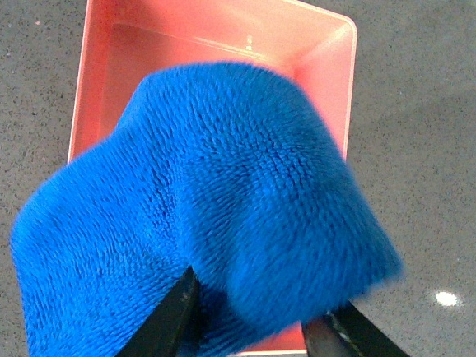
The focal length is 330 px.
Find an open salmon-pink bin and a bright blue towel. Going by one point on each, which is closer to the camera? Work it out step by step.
Open salmon-pink bin: pixel (216, 41), depth ≈ 36.0 cm
Bright blue towel: pixel (200, 222), depth ≈ 9.3 cm
Depths: 9.3 < 36.0
Answer: bright blue towel
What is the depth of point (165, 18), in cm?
33.1
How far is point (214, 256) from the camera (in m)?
0.089
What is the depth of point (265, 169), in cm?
9.1
